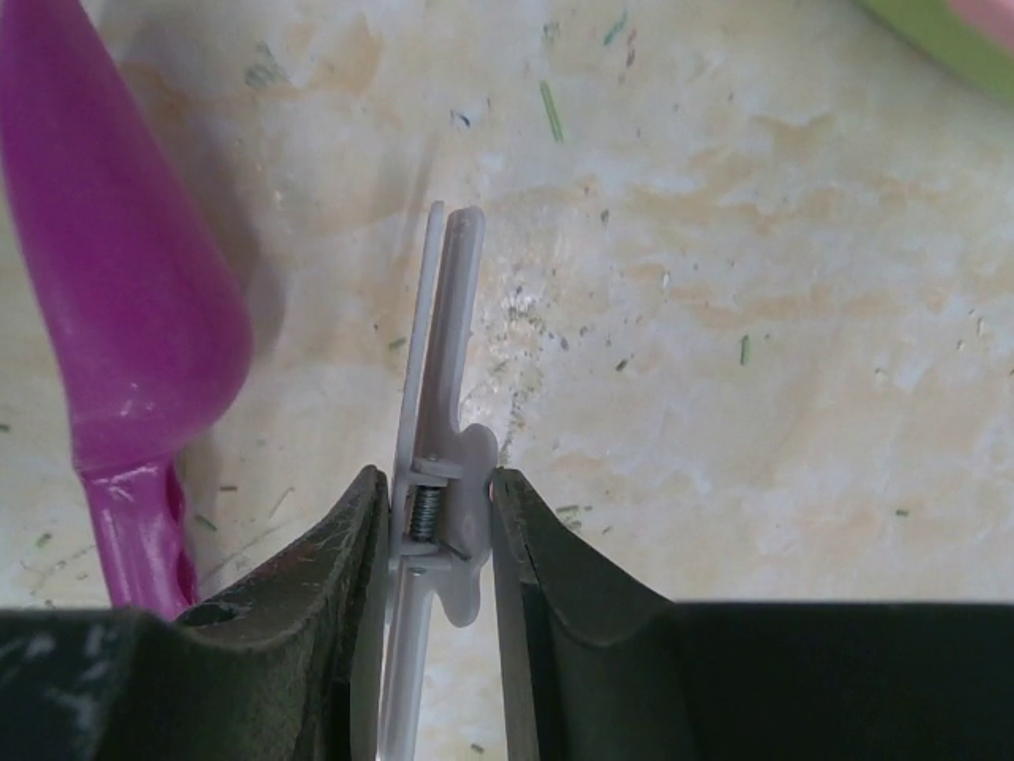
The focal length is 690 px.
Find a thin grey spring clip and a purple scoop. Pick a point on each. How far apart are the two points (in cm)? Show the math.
Thin grey spring clip: pixel (446, 349), depth ≈ 16.1 cm
Purple scoop: pixel (113, 286), depth ≈ 15.0 cm
Gap across the image ≈ 7.4 cm
Depth gap = 16.1 − 15.0 = 1.1 cm
Straight-line distance = √(gap across the image² + depth gap²) = √(7.4² + 1.1²) = 7.5 cm
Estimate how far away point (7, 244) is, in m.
0.196
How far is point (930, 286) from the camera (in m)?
0.242
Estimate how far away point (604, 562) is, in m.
0.094
